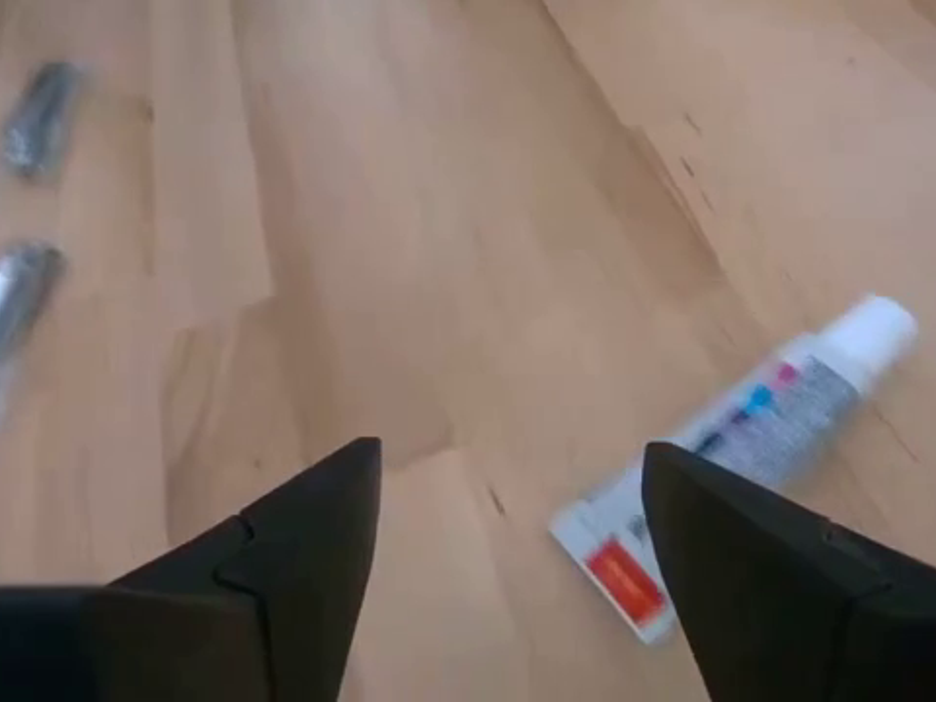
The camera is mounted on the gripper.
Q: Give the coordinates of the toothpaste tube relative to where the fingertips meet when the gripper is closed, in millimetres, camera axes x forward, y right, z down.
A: (39, 60, 0)
